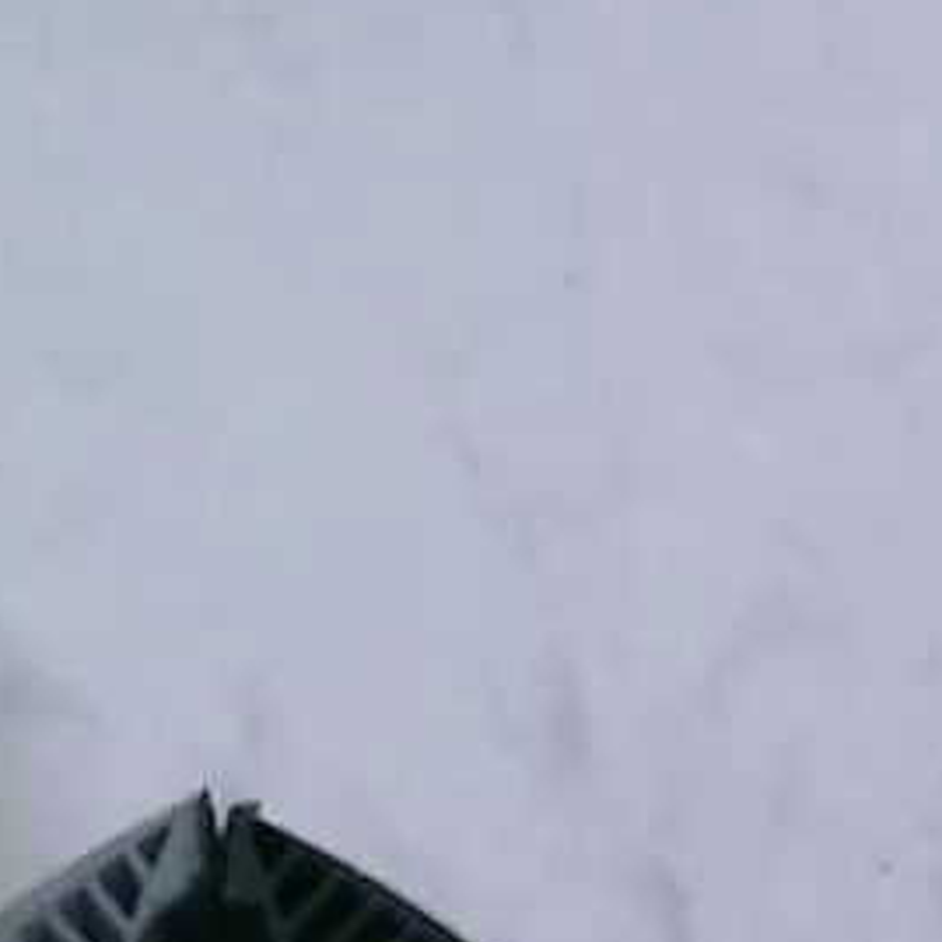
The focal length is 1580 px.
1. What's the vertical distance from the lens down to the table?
5.9 inches
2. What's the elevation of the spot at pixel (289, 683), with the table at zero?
0.0 inches
